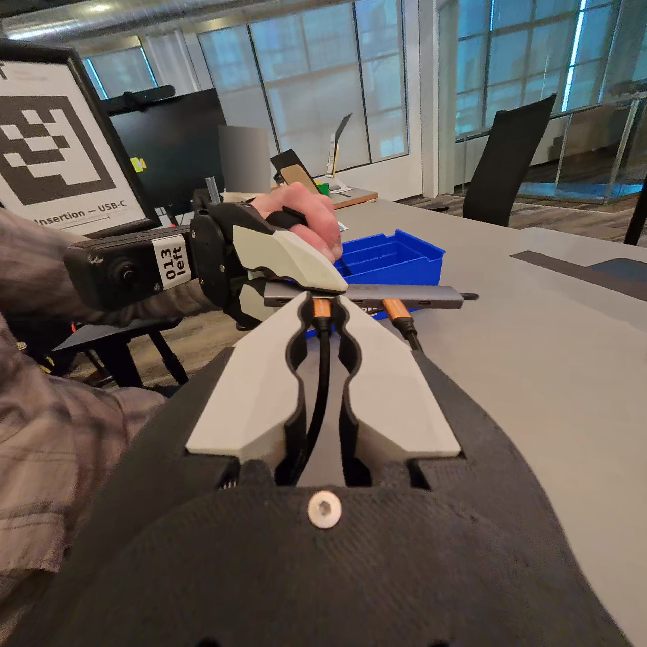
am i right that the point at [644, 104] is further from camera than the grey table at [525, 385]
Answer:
yes
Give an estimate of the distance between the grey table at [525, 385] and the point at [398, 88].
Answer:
225 in
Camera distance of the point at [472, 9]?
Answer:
156 in
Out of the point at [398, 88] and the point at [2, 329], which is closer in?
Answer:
the point at [2, 329]
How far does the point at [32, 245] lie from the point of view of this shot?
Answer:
11 in
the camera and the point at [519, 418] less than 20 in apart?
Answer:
yes
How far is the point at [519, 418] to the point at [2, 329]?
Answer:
20 in
